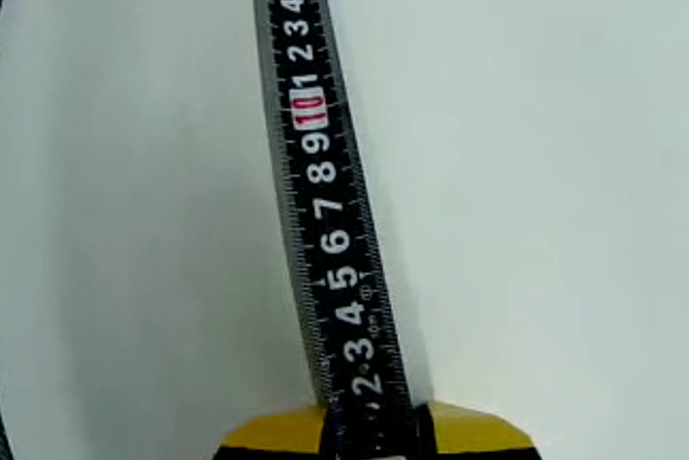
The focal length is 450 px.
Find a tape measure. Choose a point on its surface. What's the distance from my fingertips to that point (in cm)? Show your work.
Where the fingertips would meet: at (379, 401), depth ≈ 12.5 cm
Tape measure: at (328, 214), depth ≈ 12.2 cm
Ahead = object depth - fingertip depth = 12.2 - 12.5 = -0.3 cm
Right of the fingertips ≈ -1.4 cm
Down from the fingertips ≈ -5.7 cm
Distance = √(ahead² + right² + down²) = √((-0.3)² + (-1.4)² + (-5.7)²) = 5.9 cm
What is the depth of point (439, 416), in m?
0.097
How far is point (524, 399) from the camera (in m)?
0.128
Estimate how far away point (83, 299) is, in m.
0.137
